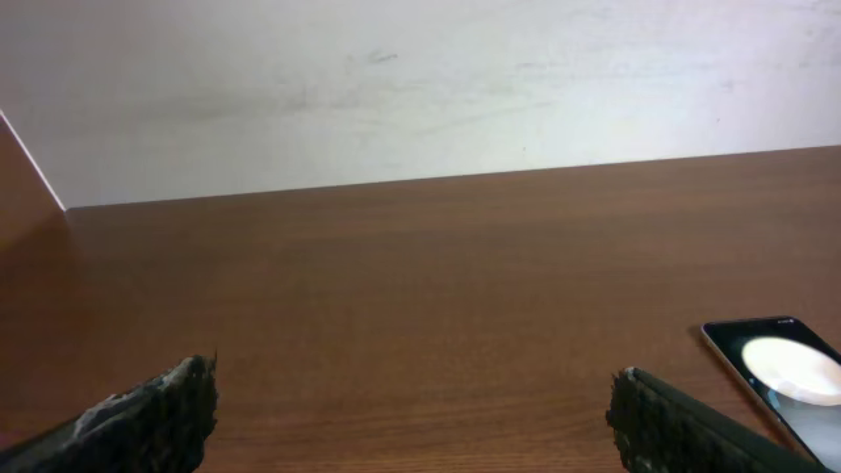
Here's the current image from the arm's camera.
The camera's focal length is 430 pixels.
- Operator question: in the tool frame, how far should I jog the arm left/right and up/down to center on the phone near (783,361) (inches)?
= 9.7 to the right / 5.1 down
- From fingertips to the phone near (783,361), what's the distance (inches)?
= 12.4
